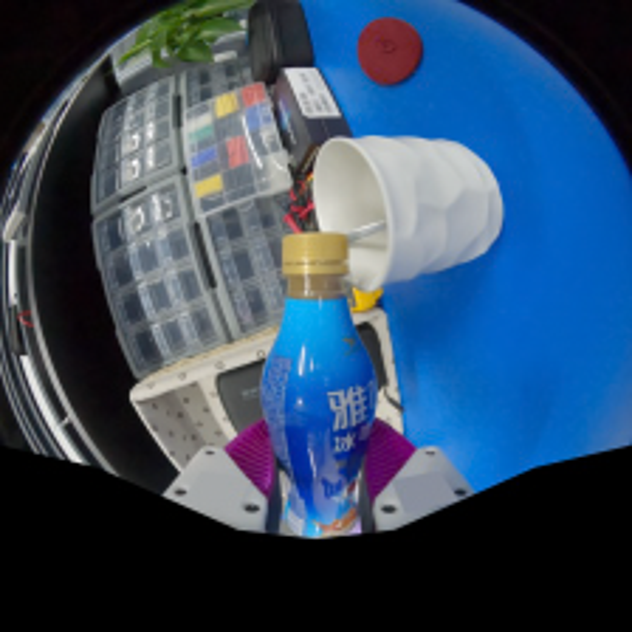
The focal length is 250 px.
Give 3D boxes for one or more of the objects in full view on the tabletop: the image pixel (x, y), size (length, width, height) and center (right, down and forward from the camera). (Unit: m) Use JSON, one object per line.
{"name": "white cup", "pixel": [438, 201], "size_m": [0.079, 0.076, 0.095], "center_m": [0.055, -0.065, 0.123]}

